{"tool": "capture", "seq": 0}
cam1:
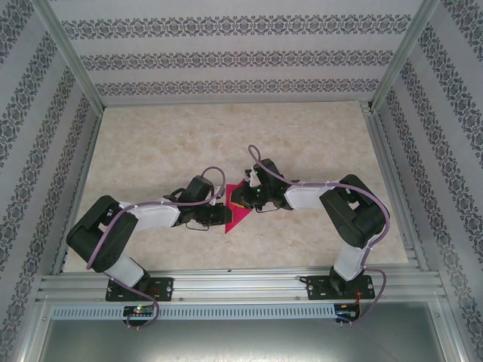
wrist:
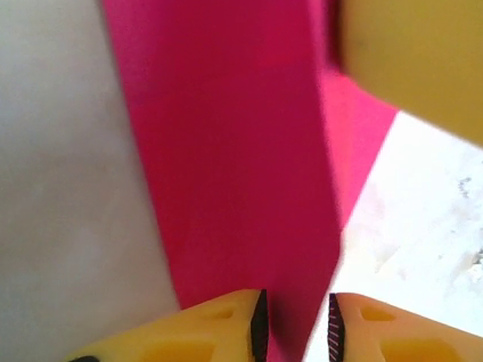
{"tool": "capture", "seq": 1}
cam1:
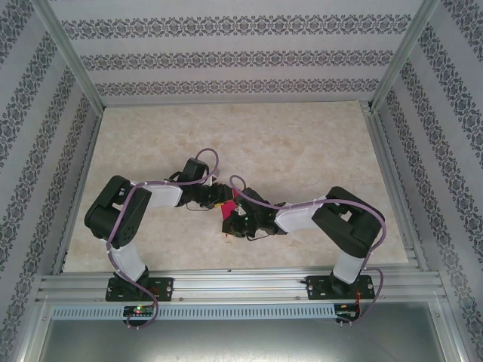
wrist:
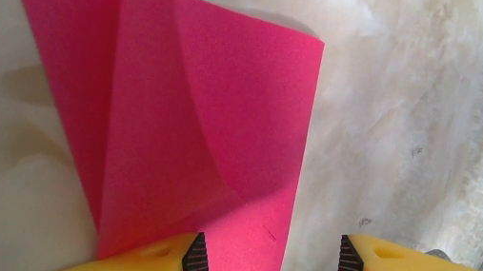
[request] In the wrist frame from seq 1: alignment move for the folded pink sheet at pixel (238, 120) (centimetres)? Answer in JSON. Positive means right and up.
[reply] {"right_cm": -0.9, "up_cm": 2.9}
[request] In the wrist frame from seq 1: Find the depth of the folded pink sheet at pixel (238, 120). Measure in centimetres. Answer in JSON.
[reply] {"answer_cm": 9.4}
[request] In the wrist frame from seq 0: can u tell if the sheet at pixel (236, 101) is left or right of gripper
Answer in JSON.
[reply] {"answer": "left"}
